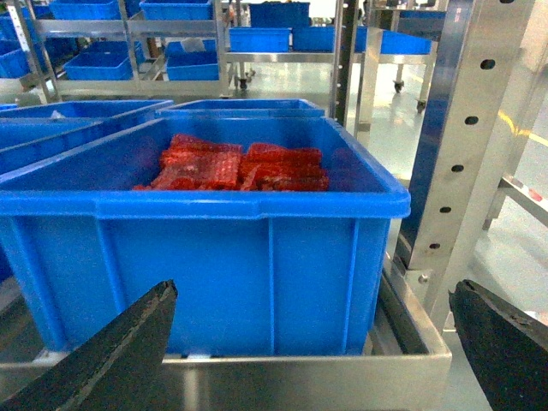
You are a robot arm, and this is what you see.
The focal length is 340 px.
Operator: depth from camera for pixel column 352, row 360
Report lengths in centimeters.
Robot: 30.1 cm.
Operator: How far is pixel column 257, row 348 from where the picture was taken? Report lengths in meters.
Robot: 0.322 m.
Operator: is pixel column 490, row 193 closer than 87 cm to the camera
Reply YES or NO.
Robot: YES.
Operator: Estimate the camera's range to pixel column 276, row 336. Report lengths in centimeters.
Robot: 31.6 cm.
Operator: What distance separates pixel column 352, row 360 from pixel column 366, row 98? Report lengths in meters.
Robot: 0.759 m.
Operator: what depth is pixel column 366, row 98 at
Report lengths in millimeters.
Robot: 902 mm.
